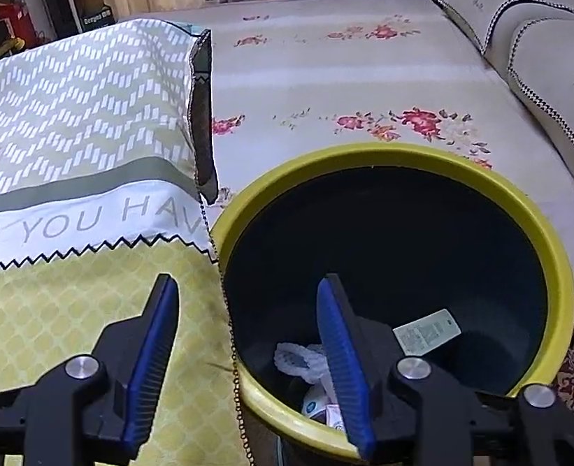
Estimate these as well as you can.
How far are the flowered mat at <356, 88> and the yellow-rimmed trash bin at <558, 284> from each other (millimetres)? Number only.
1223
How far are the spot at <28, 1> and the spot at <321, 47> from each other (millimetres)? Number only.
1753
How far are the spot at <16, 324> and the spot at <340, 238> from each other (millimetres)? Number only.
246
How far are the spot at <484, 60> and the spot at <220, 447> from each other (millimetres)? Number only.
1670
Give me the depth of the yellow-rimmed trash bin at <558, 284>. [millimetres] Number only.
222
camera to the spot at <220, 447> distance pls
[millimetres] Number only.
152
Looking at this photo, is the flowered mat at <356, 88> or the spot at <558, 242> farther from where the picture was taken?
flowered mat at <356, 88>
